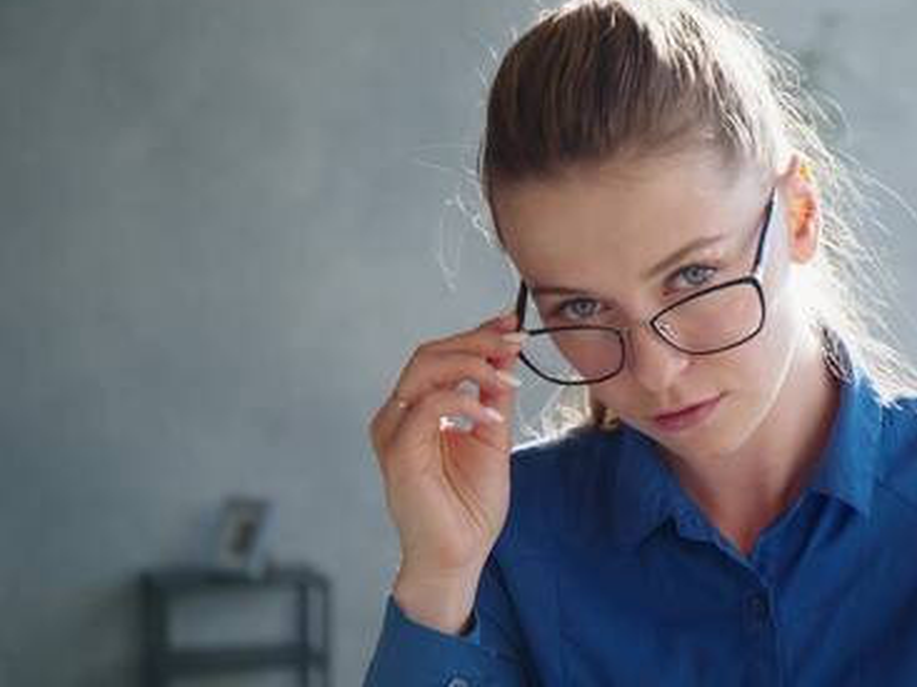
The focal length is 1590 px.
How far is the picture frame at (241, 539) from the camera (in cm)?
447.7
